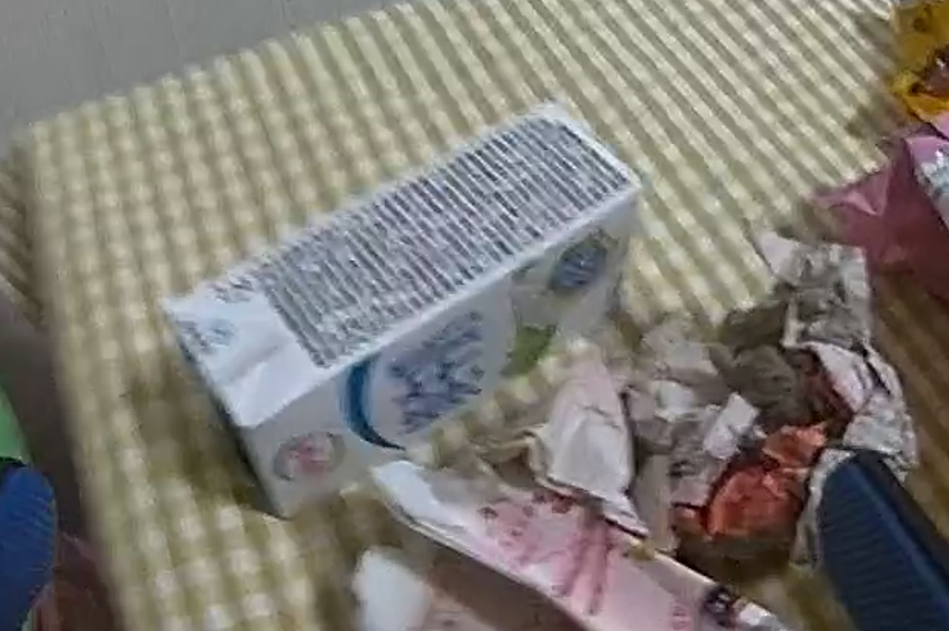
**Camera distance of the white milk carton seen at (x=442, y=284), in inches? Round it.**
8 inches

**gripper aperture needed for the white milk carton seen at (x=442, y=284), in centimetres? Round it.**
6 centimetres

